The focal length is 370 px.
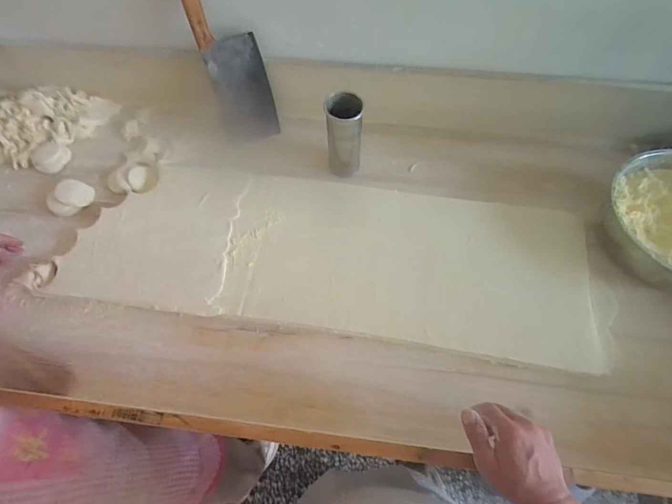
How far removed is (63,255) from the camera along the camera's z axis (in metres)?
0.665

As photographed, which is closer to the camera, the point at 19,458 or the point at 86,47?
the point at 19,458

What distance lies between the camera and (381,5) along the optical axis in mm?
654

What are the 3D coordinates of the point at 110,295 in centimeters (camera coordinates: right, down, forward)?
(-38.4, 7.6, 63.4)

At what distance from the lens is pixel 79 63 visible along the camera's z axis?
84.2cm

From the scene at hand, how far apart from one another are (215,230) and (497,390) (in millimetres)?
547

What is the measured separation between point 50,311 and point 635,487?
866mm

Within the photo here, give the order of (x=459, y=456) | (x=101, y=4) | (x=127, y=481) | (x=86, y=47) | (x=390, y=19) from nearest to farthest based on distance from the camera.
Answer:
1. (x=459, y=456)
2. (x=127, y=481)
3. (x=390, y=19)
4. (x=101, y=4)
5. (x=86, y=47)

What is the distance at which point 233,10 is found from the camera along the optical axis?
686 millimetres

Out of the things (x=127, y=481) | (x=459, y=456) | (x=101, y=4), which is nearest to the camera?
(x=459, y=456)

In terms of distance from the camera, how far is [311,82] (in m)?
0.748

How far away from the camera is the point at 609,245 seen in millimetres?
627

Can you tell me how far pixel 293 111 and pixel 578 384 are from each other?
0.723m

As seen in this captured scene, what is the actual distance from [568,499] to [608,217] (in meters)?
0.447

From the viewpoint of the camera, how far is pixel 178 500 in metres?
0.637

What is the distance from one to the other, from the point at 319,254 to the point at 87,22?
69.1cm

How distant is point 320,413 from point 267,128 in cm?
58.6

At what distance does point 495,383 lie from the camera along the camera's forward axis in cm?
57.2

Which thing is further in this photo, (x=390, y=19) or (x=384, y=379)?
(x=390, y=19)

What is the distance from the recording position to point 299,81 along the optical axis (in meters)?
0.750

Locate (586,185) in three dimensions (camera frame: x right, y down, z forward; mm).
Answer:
(505, -134, 744)

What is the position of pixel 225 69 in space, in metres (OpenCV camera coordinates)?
(-0.211, -0.347, 0.720)

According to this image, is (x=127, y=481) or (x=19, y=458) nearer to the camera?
(x=19, y=458)
